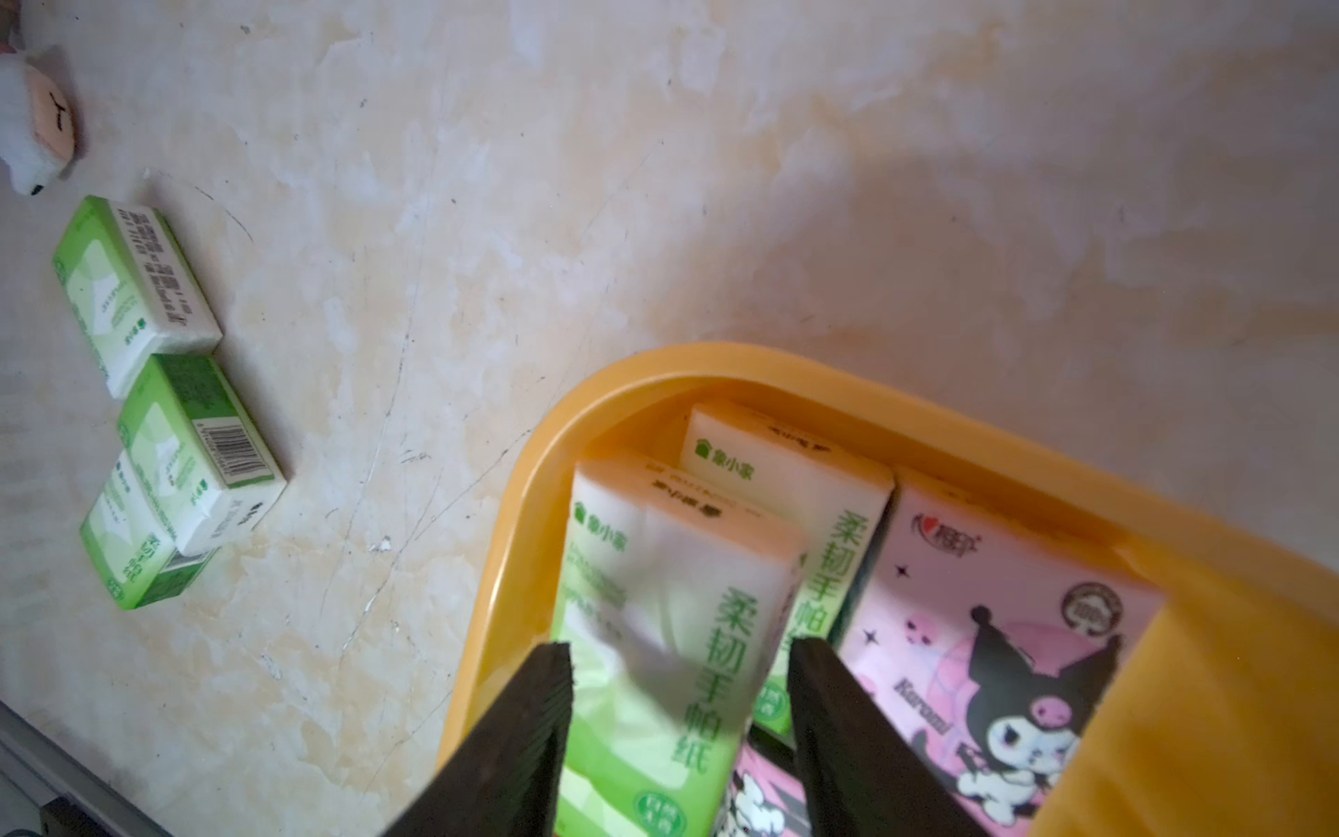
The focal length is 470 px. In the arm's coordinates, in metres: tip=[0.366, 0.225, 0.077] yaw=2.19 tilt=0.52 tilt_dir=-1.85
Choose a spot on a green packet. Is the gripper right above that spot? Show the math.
Green packet: at (653, 617)
Where the gripper would land: (674, 675)
Error right in the image ≈ -0.005 m
Error up in the image ≈ 0.011 m
Image right, in the arm's axes = (cos(yaw), sin(yaw)) = (cos(2.19), sin(2.19)) = (-0.580, 0.814)
Image up, in the arm's axes = (-sin(yaw), cos(yaw)) = (-0.814, -0.580)
Move = error right · image right + error up · image up = -0.005 · (-0.580, 0.814) + 0.011 · (-0.814, -0.580) = (-0.006, -0.010) m
Goal = tip + move = (0.366, 0.225) + (-0.006, -0.010) = (0.360, 0.215) m
Length of the move = √((-0.006)² + (-0.010)²) = 0.012 m
Lined up (within 0.02 m)? 0.012 < 0.02, so yes
